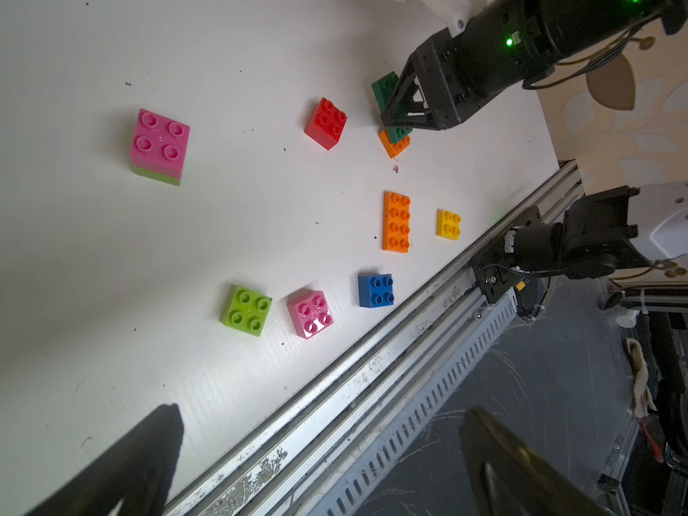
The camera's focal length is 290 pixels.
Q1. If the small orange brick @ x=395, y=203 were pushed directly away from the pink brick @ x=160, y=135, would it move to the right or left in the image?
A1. Right.

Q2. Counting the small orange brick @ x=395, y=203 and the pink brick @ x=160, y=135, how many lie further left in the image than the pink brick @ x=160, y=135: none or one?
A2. None.

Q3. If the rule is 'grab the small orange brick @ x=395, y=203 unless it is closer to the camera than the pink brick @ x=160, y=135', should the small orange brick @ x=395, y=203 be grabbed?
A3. Yes.

